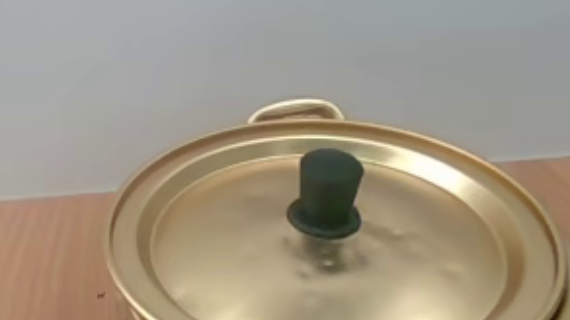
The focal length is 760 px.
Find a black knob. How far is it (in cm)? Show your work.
Position in the image: (323, 215)
Edges: (322, 238), (329, 149)
Span in pixels = √((329 − 322)² + (238 − 149)²) = 89 px
Physical span ≈ 3.3 cm
Distance from the camera = focal length × physical span / span in pixels = 760 × 3.3 / 89 = 28.2 cm
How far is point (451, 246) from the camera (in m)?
0.285
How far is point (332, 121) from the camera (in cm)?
34.9
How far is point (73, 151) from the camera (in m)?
0.482
